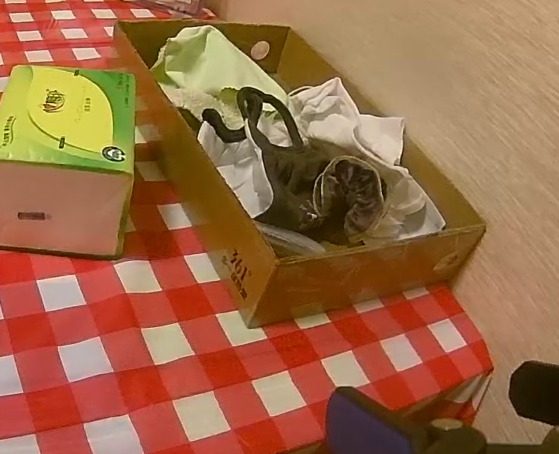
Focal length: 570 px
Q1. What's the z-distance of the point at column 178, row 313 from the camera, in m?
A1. 0.369 m

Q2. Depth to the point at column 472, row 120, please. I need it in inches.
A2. 18.0 in

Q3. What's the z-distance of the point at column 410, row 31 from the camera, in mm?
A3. 499 mm

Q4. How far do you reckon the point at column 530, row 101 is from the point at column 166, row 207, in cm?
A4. 29.8 cm

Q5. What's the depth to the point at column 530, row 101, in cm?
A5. 40.4 cm

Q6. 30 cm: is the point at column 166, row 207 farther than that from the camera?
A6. Yes

